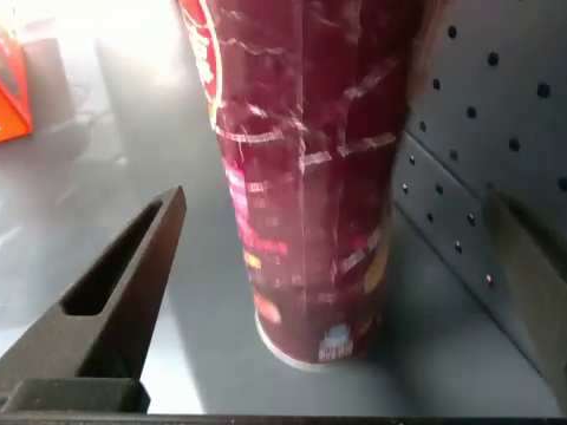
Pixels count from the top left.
Which object has the greater depth, the surface at column 136, row 85 or the surface at column 230, row 276? Answer in a sentence.
Answer: The surface at column 136, row 85 lies farther out.
Which object has the greater depth, the surface at column 512, row 405 or the surface at column 522, row 226? Answer in a sentence.
Answer: The surface at column 512, row 405 lies farther out.
Which object has the greater depth, the surface at column 542, row 334 or the surface at column 75, row 28? Answer in a sentence.
Answer: The surface at column 75, row 28 lies farther out.
Could you work out the distance between the surface at column 512, row 405 and the surface at column 522, row 226? Tell me briefly.
Answer: About 139 mm, straight-line.
